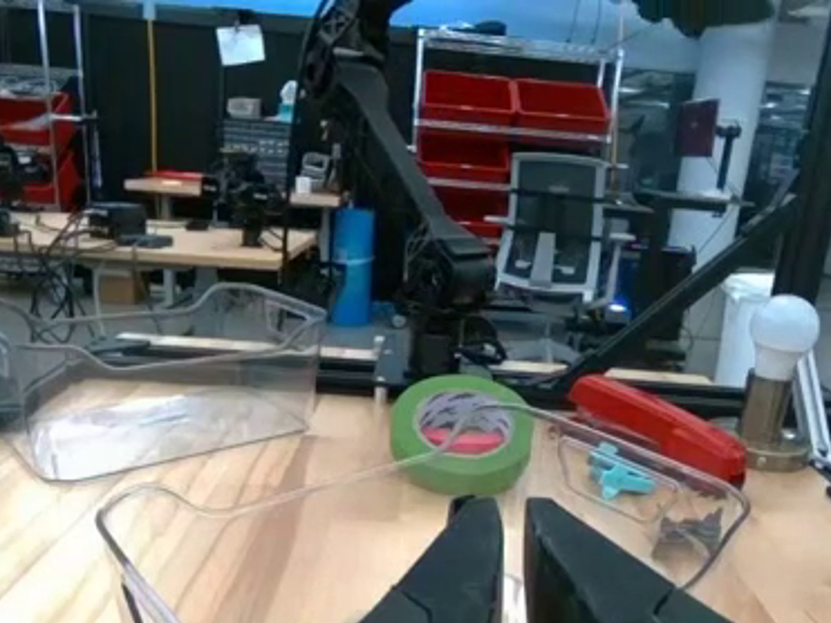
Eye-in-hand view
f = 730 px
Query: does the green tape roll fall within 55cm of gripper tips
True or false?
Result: True
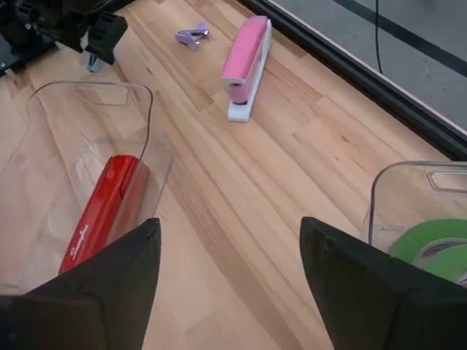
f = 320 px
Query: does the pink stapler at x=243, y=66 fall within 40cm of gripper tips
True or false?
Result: True
